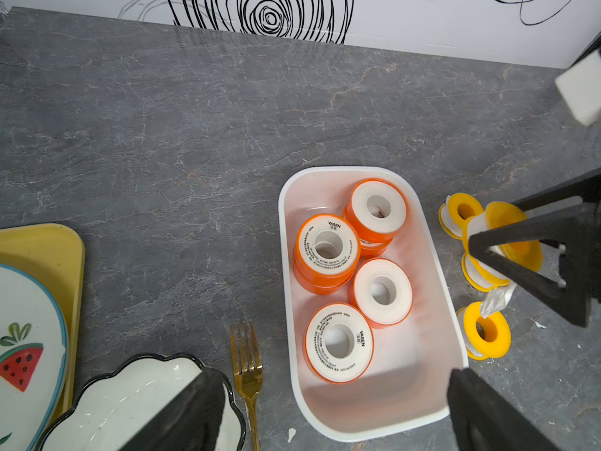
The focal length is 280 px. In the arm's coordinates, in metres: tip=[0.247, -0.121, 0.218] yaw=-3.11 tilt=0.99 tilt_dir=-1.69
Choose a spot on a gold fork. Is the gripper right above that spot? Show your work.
Gold fork: at (247, 363)
Where the gripper would land: (294, 383)
Error right in the image: about -0.042 m
Error up in the image: about 0.017 m
Image right, in the arm's axes = (cos(yaw), sin(yaw)) = (cos(-3.11), sin(-3.11)) = (-1.000, -0.032)
Image up, in the arm's axes = (-sin(yaw), cos(yaw)) = (0.032, -1.000)
Move = error right * image right + error up * image up = -0.042 * (-1.000, -0.032) + 0.017 * (0.032, -1.000) = (0.043, -0.016) m
New position = tip + move = (0.247, -0.121) + (0.043, -0.016) = (0.290, -0.137) m
Length of the move = sqrt(0.043^2 + (-0.016)^2) = 0.046 m
Lined up (within 0.02 m)? 0.046 >= 0.02, so no
